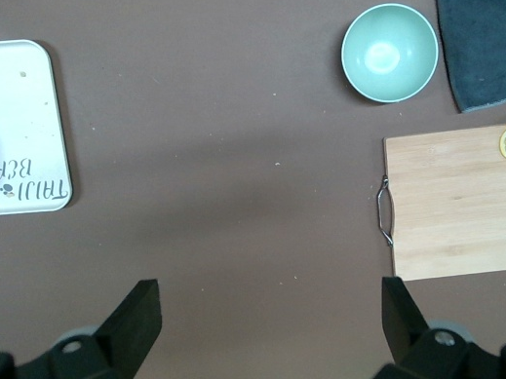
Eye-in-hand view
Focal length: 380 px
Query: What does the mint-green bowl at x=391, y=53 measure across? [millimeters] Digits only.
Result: 134
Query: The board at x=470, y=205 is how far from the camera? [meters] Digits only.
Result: 0.594
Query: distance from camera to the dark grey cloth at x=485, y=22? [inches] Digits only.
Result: 21.9
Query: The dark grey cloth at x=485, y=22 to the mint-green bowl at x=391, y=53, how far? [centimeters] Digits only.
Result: 14.7
